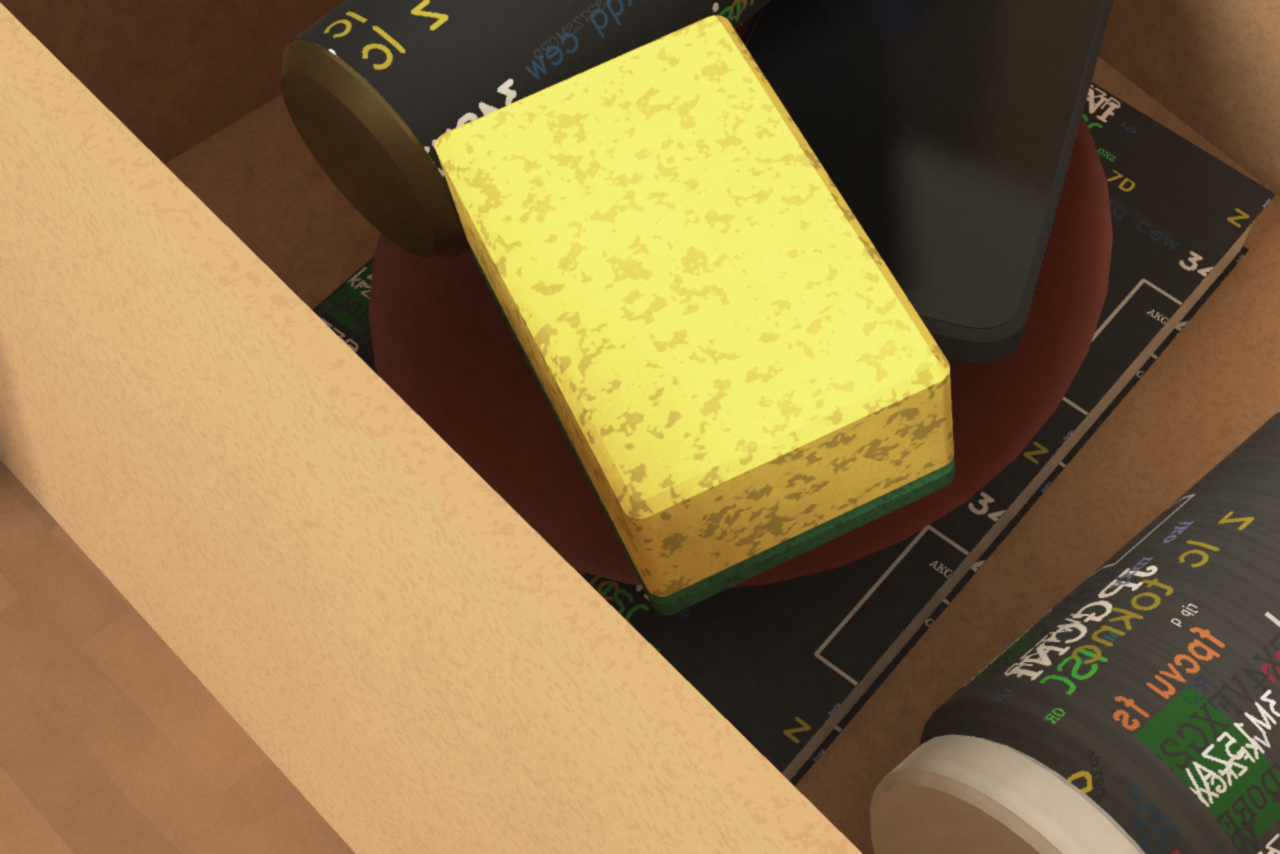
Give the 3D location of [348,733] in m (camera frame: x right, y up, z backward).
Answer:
(-0.055, -0.058, -0.433)

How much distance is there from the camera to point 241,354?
1.179ft

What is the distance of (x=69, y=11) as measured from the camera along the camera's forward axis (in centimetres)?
51.1

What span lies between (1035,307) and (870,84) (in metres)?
0.058

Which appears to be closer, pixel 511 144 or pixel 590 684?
pixel 590 684

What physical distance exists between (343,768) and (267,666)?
0.081 ft

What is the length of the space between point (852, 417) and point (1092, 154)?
0.499ft

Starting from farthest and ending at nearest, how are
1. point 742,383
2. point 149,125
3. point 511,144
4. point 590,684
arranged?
point 149,125 → point 511,144 → point 742,383 → point 590,684

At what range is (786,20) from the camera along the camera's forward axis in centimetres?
49.7

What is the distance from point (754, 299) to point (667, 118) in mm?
42

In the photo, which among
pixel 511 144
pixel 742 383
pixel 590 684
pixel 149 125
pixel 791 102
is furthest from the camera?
pixel 149 125

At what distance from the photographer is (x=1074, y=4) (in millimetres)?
509

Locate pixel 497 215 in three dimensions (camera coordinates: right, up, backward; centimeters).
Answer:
(-2.5, 3.7, -39.9)

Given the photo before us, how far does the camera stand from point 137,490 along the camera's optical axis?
17.75 inches

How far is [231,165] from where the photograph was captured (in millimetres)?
575

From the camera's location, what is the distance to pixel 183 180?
571mm

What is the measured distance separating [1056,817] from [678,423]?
104 millimetres

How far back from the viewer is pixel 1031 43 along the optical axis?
497 millimetres

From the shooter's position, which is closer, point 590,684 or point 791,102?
point 590,684

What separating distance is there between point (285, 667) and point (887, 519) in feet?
0.403

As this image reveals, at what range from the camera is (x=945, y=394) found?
376 millimetres

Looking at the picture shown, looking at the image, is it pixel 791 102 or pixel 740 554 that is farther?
pixel 791 102

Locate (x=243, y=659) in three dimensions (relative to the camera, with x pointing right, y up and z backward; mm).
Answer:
(-79, -46, -461)
